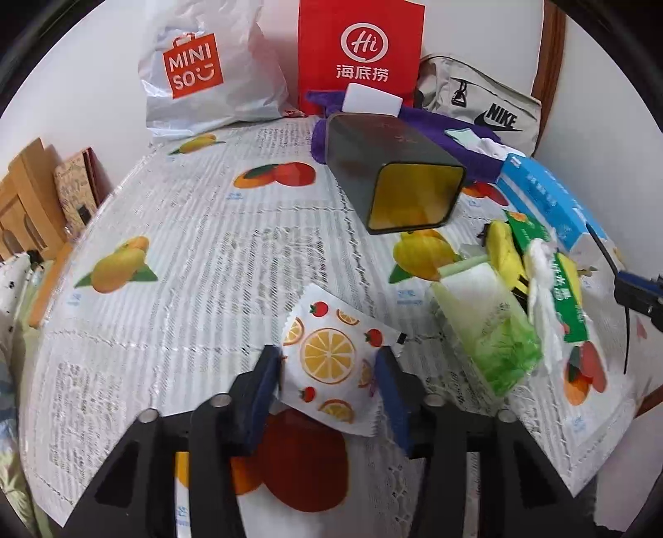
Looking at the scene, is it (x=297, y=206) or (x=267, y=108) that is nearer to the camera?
(x=297, y=206)

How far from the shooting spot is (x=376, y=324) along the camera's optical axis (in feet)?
0.43

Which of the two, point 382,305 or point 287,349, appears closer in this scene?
point 287,349

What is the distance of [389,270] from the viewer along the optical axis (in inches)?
6.63

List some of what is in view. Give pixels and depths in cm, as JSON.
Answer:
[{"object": "fruit-print tablecloth", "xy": [186, 257], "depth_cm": 16.6}]

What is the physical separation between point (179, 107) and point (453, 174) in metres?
0.39

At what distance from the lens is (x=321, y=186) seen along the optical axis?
0.747ft

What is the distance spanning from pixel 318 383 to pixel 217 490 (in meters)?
0.08

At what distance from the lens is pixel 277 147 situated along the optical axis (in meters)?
0.29

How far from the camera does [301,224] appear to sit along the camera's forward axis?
192mm

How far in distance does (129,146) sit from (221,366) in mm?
651

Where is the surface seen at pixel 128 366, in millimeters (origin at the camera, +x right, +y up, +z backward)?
(-117, -47, -111)

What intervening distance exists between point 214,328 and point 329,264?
0.274 feet

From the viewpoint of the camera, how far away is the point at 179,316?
0.446 feet

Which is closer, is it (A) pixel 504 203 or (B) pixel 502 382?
(B) pixel 502 382

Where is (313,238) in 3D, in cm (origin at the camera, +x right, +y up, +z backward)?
(-1.0, 3.5, -18.3)

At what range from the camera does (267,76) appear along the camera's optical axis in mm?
289

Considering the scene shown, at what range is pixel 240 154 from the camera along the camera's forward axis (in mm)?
272
